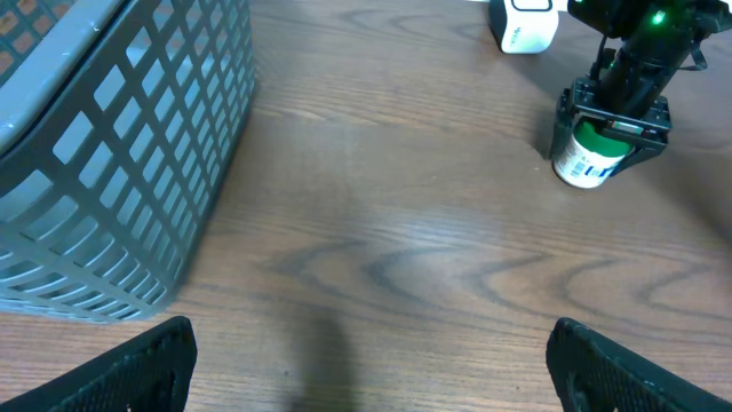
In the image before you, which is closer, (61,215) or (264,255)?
(61,215)

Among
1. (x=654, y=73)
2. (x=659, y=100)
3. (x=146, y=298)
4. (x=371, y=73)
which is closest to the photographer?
(x=146, y=298)

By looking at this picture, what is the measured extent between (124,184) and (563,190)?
19.02 inches

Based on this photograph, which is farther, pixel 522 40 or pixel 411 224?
pixel 522 40

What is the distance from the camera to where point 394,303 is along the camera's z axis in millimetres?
391

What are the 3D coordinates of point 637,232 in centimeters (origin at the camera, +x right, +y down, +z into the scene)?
(33.9, 3.4, 46.4)

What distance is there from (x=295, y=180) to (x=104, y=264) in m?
0.246

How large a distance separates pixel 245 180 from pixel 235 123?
0.223 feet

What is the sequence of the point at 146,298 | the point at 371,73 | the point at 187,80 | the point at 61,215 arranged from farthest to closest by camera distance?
1. the point at 371,73
2. the point at 146,298
3. the point at 187,80
4. the point at 61,215

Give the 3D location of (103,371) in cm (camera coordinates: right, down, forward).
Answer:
(-5.0, 3.1, 6.9)

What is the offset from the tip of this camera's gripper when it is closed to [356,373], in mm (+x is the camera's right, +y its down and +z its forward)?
(-11, 126, 258)

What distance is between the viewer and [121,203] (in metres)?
0.228

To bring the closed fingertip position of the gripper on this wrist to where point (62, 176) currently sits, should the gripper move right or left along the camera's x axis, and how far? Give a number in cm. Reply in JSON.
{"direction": "left", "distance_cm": 14.4}

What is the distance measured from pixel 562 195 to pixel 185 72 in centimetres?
45.0

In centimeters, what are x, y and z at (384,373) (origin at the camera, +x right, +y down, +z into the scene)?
(1.5, 16.1, 35.5)

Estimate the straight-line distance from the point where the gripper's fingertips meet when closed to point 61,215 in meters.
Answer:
0.182

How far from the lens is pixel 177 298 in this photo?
1.219ft

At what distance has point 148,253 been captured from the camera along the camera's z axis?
276 millimetres

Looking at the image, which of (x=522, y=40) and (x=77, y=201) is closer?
(x=77, y=201)

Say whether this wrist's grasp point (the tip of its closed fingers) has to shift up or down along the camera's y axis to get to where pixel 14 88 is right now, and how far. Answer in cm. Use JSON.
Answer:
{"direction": "up", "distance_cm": 7.8}

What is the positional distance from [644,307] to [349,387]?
0.340m

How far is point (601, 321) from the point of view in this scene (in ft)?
1.319

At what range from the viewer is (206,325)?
0.362 m

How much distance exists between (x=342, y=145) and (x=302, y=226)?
5.02 inches

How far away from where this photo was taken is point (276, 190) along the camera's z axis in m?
0.446

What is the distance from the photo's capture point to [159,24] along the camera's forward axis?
23.2cm

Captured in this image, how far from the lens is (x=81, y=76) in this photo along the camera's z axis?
0.169 m
